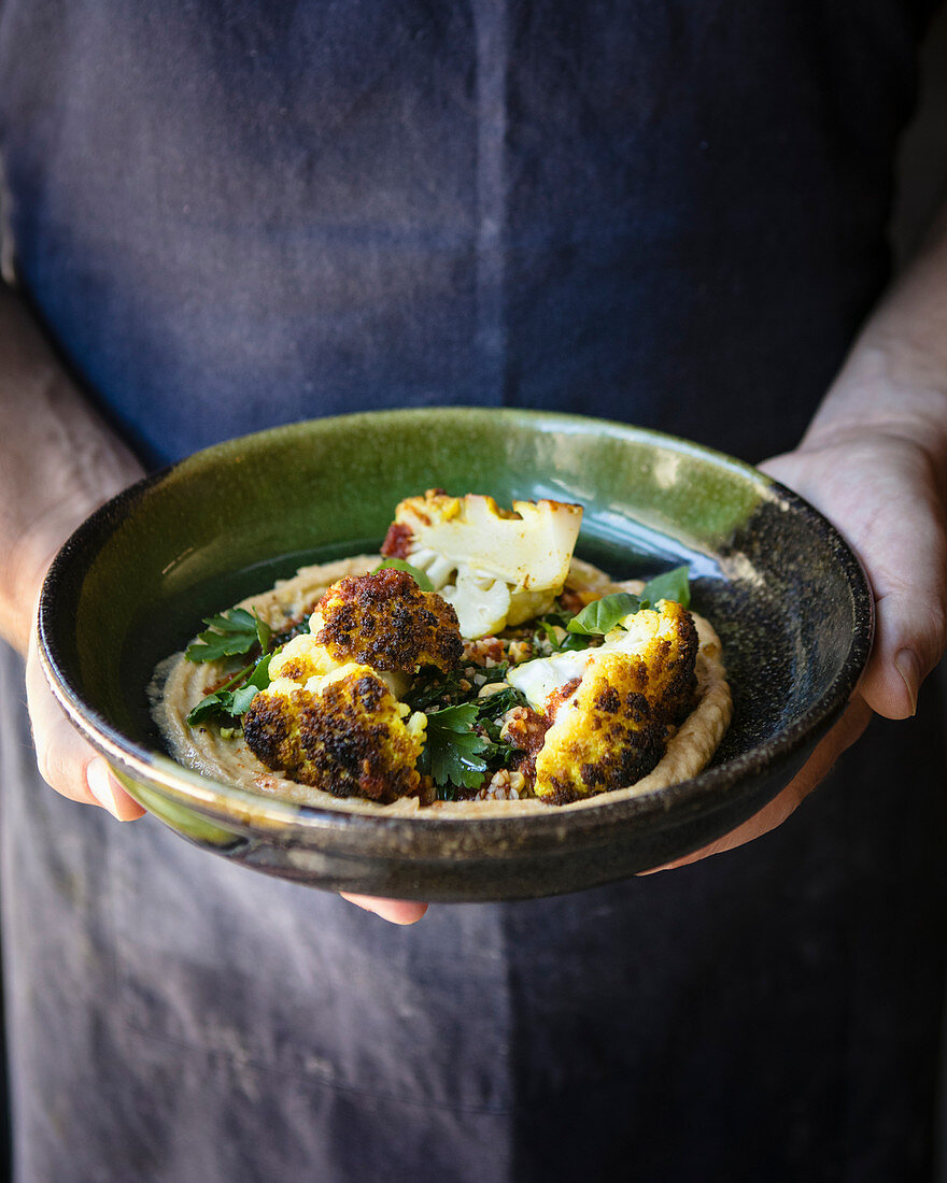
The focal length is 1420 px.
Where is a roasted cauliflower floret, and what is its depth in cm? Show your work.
Location: (612, 704)
Opposite edges: (536, 794), (688, 614)
Size in pixels = sqrt((688 - 536)^2 + (794 - 614)^2) = 236 px
Actual size ≈ 6.4 cm
Depth = focal length * actual size / size in pixels = 1420 * 6.4 / 236 = 38.5 cm
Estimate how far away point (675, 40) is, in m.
0.50
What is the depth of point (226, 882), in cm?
55.8
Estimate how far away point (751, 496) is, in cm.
46.8
